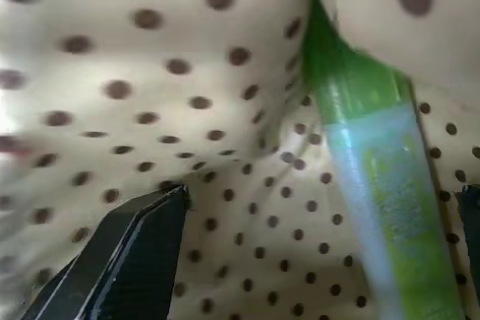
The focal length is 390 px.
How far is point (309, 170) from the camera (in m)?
0.11
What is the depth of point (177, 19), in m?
0.07
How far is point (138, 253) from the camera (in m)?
0.07
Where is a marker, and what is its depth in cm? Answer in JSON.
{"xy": [387, 221], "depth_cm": 10.3}
